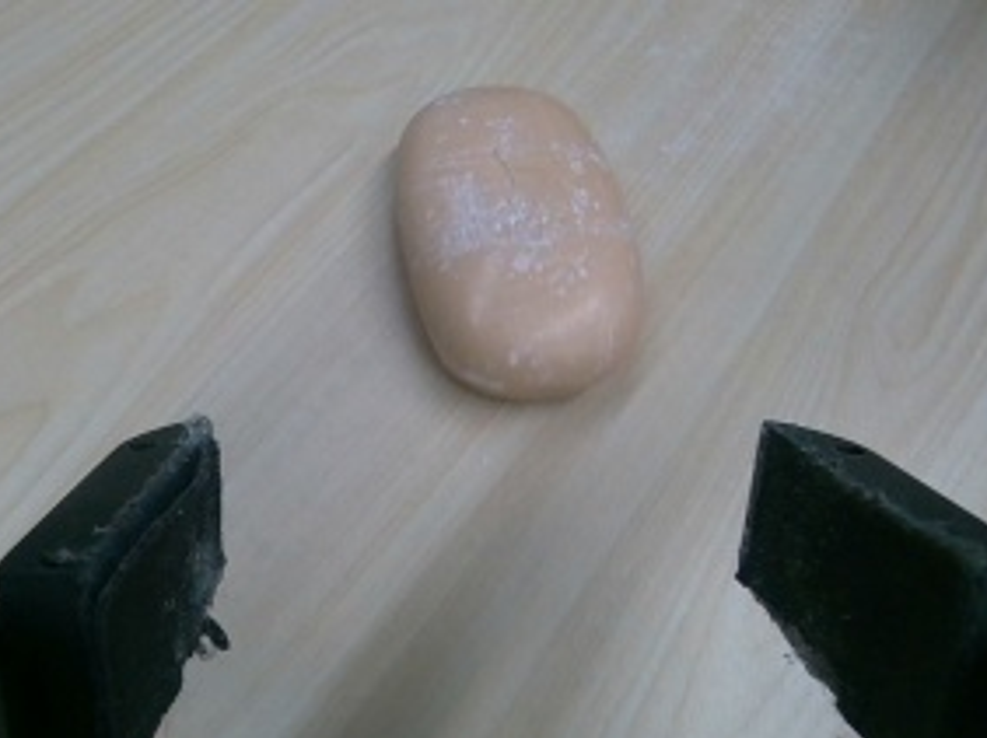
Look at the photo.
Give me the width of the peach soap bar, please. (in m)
0.057 m.
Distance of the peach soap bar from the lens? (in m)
0.180 m.
